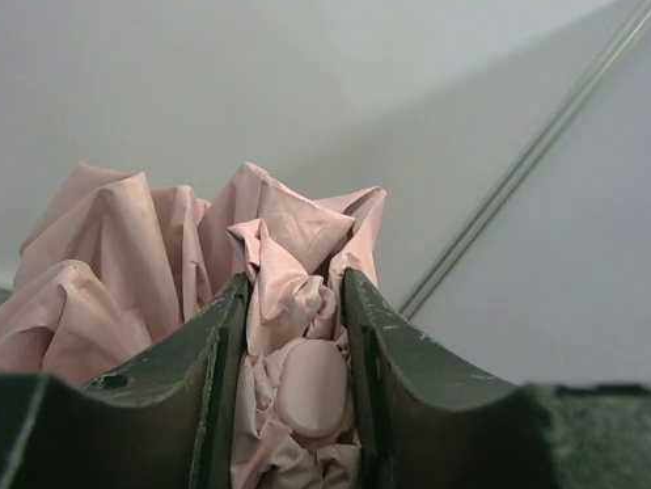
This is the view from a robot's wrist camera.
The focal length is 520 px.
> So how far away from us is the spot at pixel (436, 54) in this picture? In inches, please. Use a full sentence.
The range from the camera to the spot at pixel (436, 54) is 29.5 in.
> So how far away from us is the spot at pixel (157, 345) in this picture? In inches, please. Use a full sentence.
The range from the camera to the spot at pixel (157, 345) is 3.7 in.
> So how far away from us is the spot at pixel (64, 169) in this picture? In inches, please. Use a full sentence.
The range from the camera to the spot at pixel (64, 169) is 23.2 in.
